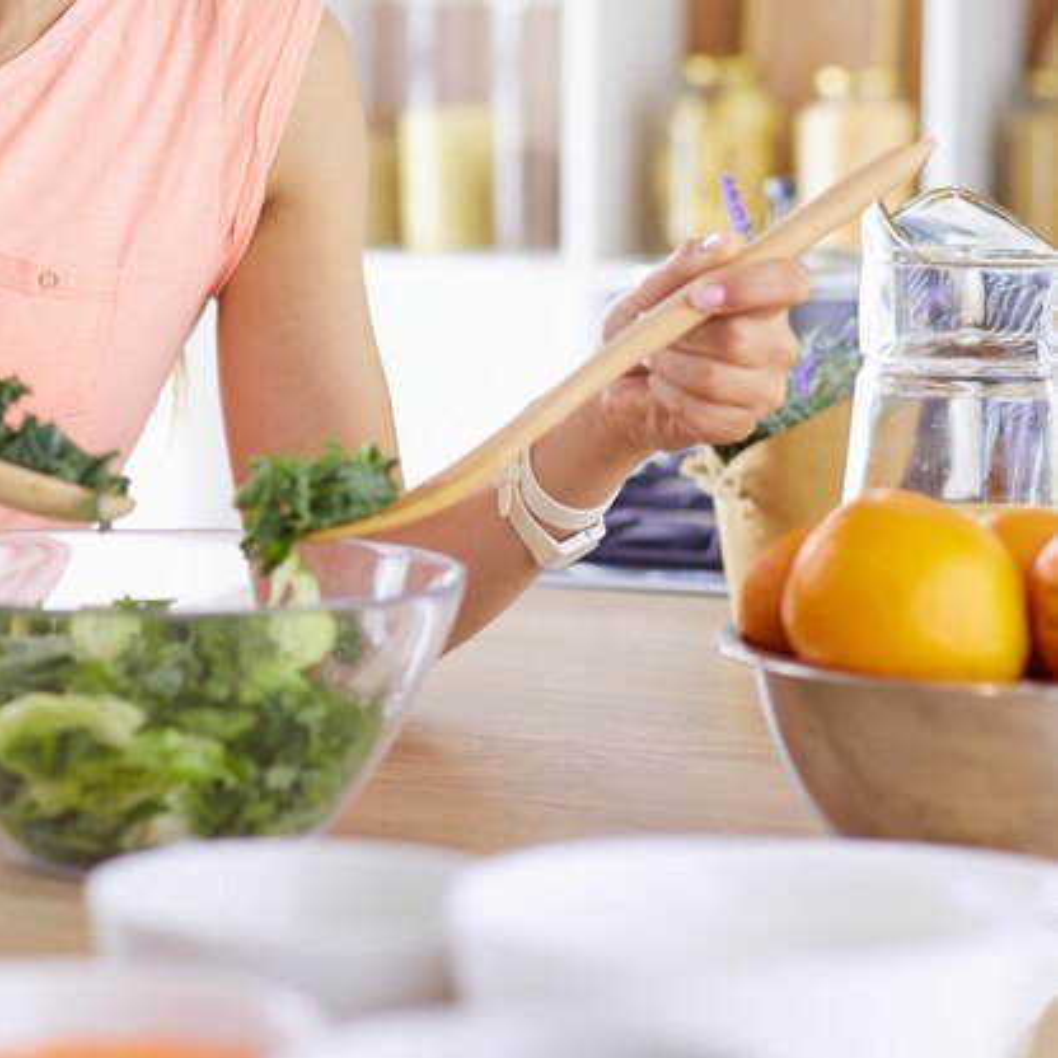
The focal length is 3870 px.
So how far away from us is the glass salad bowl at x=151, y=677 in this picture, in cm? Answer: Somewhere near 134.1 centimetres.
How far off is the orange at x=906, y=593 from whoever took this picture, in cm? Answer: 132.5 centimetres.
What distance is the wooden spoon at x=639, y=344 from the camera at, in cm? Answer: That's 147.7 centimetres.
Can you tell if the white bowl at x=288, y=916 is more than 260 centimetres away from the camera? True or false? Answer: False.
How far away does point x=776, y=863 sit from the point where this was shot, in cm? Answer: About 115.6 centimetres.
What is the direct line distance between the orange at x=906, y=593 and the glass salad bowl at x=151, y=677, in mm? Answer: My estimate is 261 millimetres.
